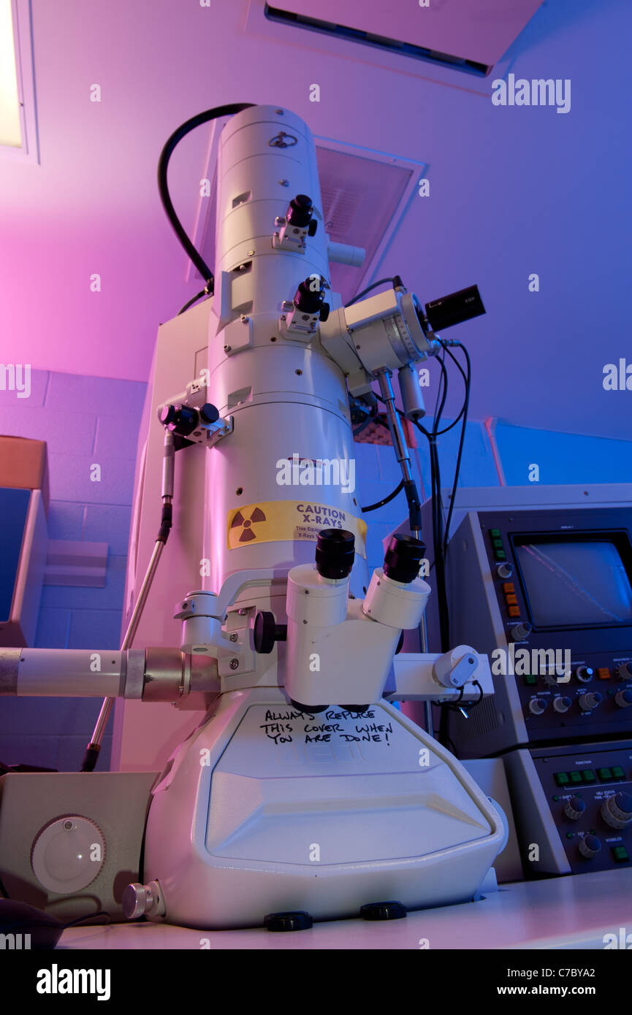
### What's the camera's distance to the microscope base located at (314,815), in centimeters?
101.2

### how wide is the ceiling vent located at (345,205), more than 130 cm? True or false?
false

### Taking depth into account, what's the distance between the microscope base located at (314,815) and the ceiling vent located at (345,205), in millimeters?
2091

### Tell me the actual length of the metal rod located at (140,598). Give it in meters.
0.598

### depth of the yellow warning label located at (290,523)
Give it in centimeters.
127.7

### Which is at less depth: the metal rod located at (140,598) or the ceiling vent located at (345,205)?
metal rod

